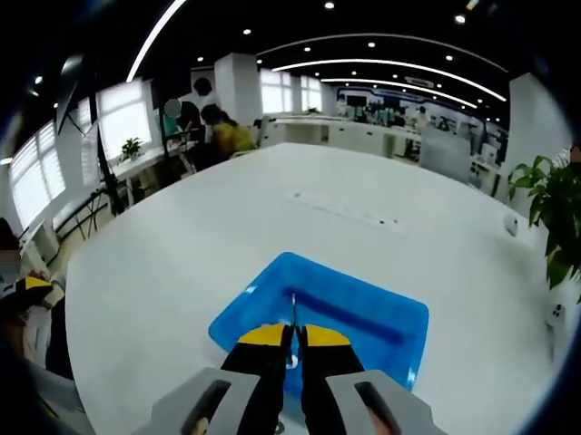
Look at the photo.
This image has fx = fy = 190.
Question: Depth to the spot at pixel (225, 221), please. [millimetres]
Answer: That's 369 mm.

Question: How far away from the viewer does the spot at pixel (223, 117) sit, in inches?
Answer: Estimated at 59.7 in.

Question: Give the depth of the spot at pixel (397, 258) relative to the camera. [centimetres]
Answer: 26.6 cm or so.

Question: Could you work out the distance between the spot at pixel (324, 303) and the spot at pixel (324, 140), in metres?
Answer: About 3.972 m, straight-line.

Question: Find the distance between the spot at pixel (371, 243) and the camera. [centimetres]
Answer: The camera is 29.9 cm from the spot at pixel (371, 243).

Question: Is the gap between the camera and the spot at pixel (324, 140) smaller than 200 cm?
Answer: No

